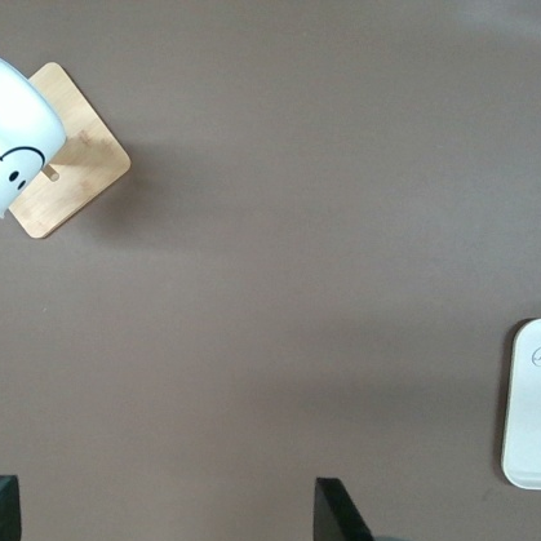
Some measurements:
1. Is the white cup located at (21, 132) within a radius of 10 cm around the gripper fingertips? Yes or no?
No.
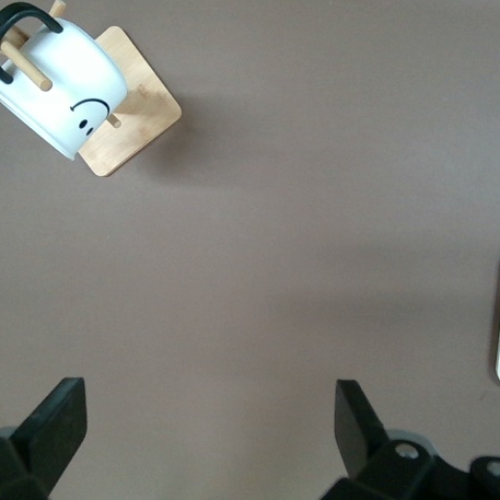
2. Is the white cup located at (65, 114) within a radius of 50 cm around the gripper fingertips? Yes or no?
Yes.
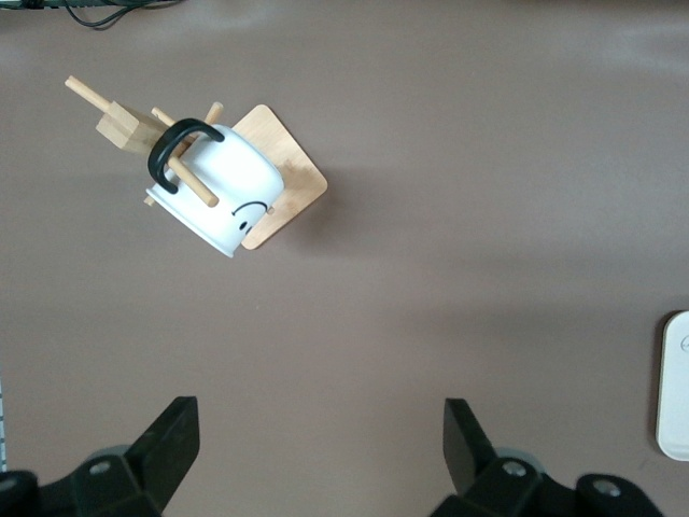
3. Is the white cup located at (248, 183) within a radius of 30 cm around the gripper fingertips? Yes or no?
Yes.
